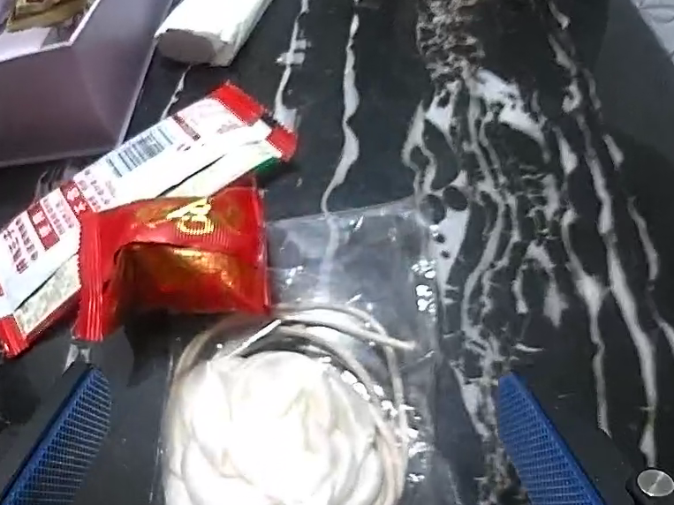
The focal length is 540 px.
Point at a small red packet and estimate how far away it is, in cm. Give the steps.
Location: (184, 256)
Edge pixels: (158, 199), (176, 313)
Span in pixels = √((176 − 158)² + (313 − 199)²) = 115 px
Real span ≈ 3.5 cm
Distance = focal length × real span ÷ span in pixels = 540 × 3.5 ÷ 115 = 16.4 cm
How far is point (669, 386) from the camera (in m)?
0.138
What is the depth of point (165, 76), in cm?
26.4
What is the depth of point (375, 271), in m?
0.174
